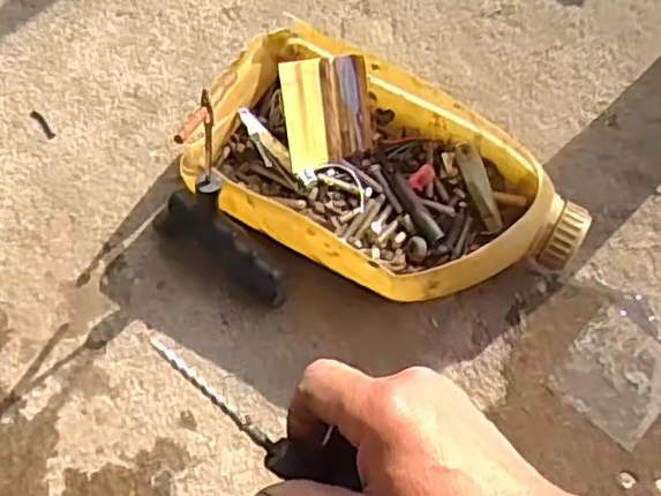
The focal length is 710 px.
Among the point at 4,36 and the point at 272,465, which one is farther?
the point at 4,36

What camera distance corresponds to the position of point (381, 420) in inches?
10.94

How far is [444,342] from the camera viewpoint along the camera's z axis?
1.559 feet

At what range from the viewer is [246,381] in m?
0.473

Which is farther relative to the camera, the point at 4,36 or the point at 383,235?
the point at 4,36

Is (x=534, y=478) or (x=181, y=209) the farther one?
(x=181, y=209)

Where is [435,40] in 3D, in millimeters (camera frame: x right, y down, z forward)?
(79, -155, 531)

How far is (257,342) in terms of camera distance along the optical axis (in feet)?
1.575

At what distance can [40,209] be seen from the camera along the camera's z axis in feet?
1.661

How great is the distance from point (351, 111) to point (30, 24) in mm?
265

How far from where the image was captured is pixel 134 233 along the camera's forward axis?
19.64 inches

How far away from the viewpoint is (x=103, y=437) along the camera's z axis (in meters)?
0.463

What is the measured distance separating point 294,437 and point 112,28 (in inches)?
14.53

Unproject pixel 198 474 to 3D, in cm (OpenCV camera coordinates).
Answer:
(-8.5, 14.6, 45.5)

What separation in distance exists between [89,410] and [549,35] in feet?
1.383

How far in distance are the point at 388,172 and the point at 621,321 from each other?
185 millimetres

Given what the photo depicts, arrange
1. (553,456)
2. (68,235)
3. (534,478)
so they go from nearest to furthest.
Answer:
(534,478)
(553,456)
(68,235)

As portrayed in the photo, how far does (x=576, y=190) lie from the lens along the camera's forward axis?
49.8 centimetres

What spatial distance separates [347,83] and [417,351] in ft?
0.606

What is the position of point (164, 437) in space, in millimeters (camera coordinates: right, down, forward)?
(-108, 124, 462)

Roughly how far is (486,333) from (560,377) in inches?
2.15

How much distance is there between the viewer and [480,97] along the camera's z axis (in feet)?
1.700

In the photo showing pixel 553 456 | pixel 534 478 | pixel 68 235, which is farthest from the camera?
pixel 68 235
